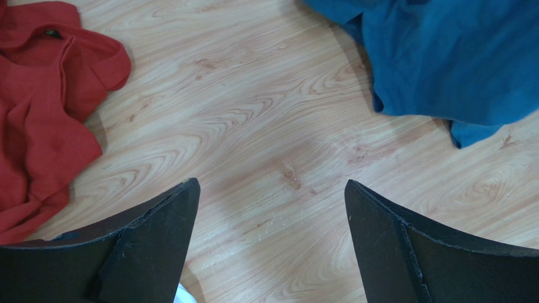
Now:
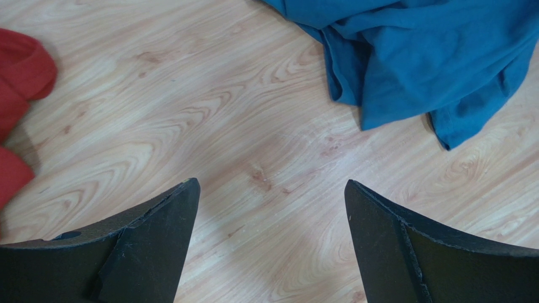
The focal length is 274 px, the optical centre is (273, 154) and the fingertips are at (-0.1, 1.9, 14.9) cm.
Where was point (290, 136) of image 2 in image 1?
[321, 143]
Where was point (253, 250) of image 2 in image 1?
[278, 241]
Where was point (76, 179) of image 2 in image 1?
[134, 160]
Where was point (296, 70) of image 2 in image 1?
[332, 85]
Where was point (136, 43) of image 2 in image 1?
[196, 51]
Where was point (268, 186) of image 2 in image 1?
[297, 185]
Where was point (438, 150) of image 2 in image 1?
[461, 170]
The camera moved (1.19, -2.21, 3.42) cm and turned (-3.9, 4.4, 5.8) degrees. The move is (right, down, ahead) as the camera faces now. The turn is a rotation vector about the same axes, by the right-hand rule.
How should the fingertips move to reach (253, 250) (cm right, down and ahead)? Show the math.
In image 1: (278, 241)
Lens distortion: small
Corrected for the turn = (278, 241) rotated by (3.9, -4.4, -5.8) degrees = (265, 221)
Disparity in y = 221 - 250 = -29 px
Pixels from centre = 221 - 154 = 67 px
Depth = (focal length * move down - pixels from centre * move ahead) / disparity = (274 * (-2.21) - 67 * 3.42) / (-29) = (-605.54 - 229.14) / (-29) = -834.68 / (-29) = 28.8 cm
Right of the camera = (x - centre x) * depth / focal length = (253 - 273) * 28.8 / 274 = -2.1 cm
Down from the camera = (y - centre y) * depth / focal length = (250 - 154) * 28.8 / 274 = 10.1 cm
Offset = (right, down, depth) - fingertips = (-2.1, 10.1, 28.8) - (-0.1, 1.9, 14.9) = (-2.0, 8.2, 13.9) cm
Between the fingers? no
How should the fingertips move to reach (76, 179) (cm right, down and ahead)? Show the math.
In image 1: (134, 160)
Lens distortion: small
Corrected for the turn = (134, 160) rotated by (3.9, -4.4, -5.8) degrees = (107, 157)
Disparity in x = 107 - 76 = 31 px
Pixels from centre = 107 - 273 = -166 px
Depth = (focal length * move right - pixels from centre * move ahead) / disparity = (274 * 1.19 - (-166) * 3.42) / 31 = (326.06 - (-567.72)) / 31 = 893.78 / 31 = 28.8 cm
Right of the camera ≈ -21.0 cm
Down from the camera ≈ 2.7 cm
Offset = (right, down, depth) - fingertips = (-21.0, 2.7, 28.8) - (-0.1, 1.9, 14.9) = (-20.9, 0.8, 13.9) cm
Between the fingers? no
